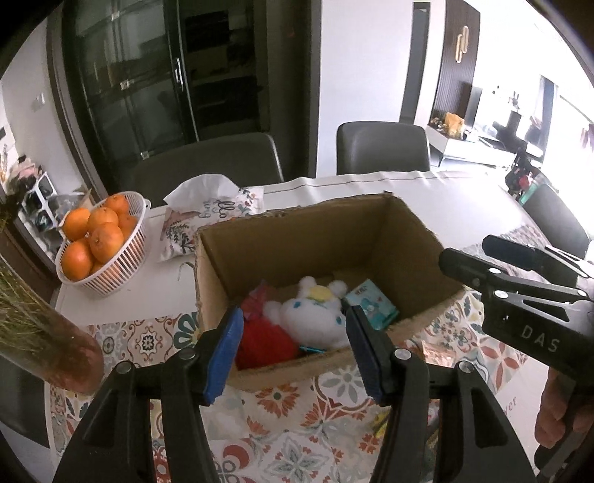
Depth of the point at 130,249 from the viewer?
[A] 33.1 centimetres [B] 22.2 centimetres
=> A
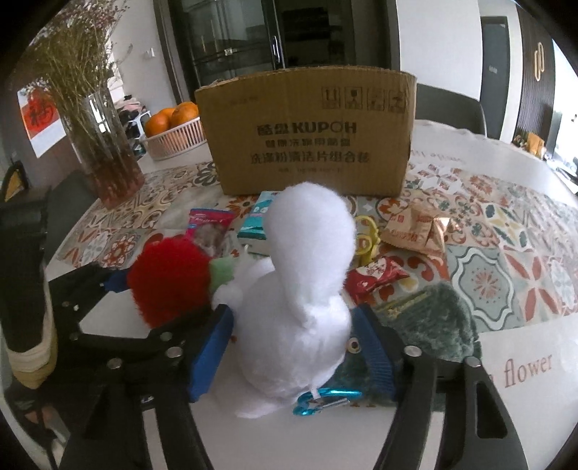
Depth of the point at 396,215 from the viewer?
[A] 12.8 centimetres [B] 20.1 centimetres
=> B
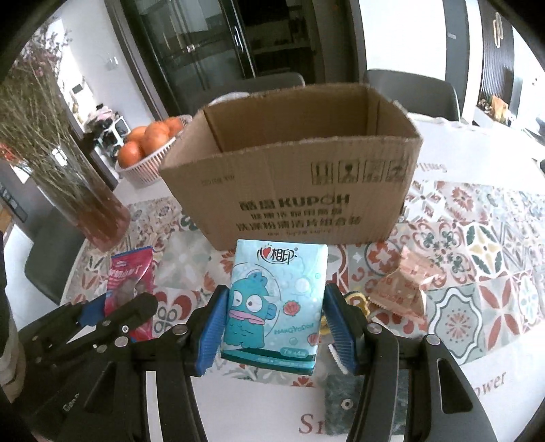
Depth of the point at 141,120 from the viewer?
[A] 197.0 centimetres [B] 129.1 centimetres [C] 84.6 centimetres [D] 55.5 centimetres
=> B
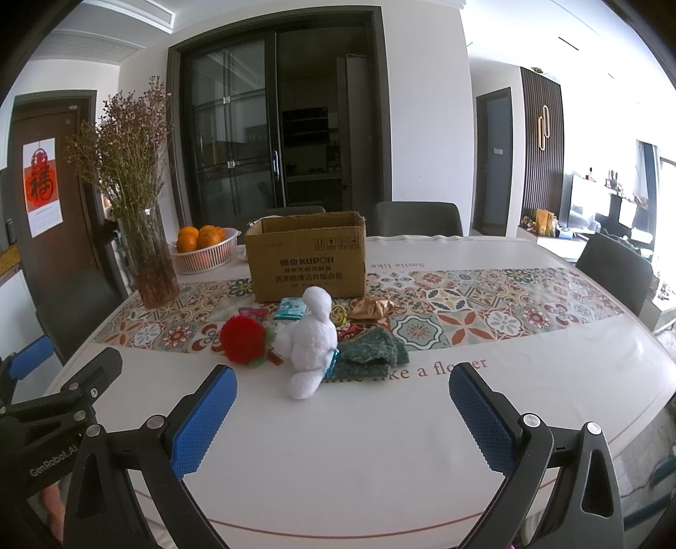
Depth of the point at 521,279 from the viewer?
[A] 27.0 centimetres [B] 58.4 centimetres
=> B
